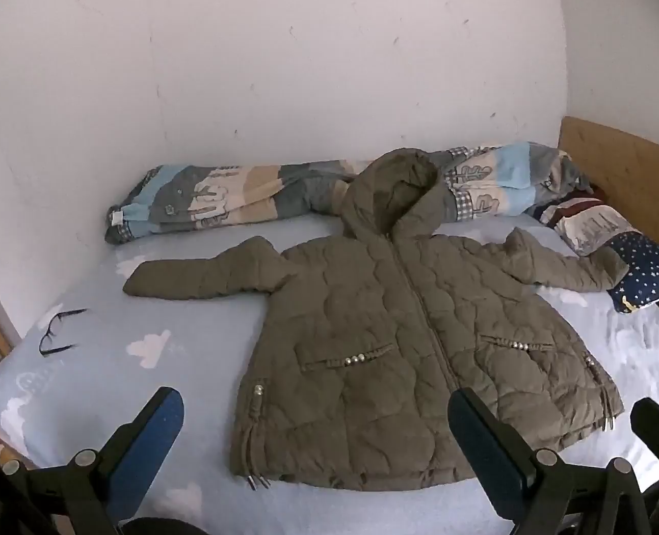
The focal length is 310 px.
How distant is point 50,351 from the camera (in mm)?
447

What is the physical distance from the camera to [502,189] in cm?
87.6

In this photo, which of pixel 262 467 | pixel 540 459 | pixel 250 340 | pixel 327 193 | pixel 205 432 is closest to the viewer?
pixel 540 459

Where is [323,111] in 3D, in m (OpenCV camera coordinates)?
(-0.021, -0.679, 1.238)

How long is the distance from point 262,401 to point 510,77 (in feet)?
5.18

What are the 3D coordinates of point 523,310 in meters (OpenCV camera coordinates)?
(0.343, 0.067, 0.473)

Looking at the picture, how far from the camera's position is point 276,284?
0.59 metres

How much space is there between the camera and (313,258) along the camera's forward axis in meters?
0.68

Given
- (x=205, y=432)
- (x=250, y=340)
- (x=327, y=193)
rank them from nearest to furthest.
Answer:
1. (x=205, y=432)
2. (x=250, y=340)
3. (x=327, y=193)

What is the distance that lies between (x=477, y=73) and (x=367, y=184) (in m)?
0.94

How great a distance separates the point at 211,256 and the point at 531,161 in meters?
1.04

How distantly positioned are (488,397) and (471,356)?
7.3 cm

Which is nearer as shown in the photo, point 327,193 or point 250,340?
point 250,340

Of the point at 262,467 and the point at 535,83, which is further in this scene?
the point at 535,83

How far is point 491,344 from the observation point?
0.41 meters

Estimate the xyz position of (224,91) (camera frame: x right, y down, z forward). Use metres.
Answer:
(-0.453, -0.800, 1.187)

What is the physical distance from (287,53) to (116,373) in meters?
1.30

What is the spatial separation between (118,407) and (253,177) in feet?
2.83

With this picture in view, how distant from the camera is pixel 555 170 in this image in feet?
2.65

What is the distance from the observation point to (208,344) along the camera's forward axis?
1.614ft

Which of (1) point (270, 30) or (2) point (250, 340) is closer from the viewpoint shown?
(2) point (250, 340)

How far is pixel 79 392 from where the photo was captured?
37.8 cm

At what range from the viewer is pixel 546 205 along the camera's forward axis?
0.91 metres
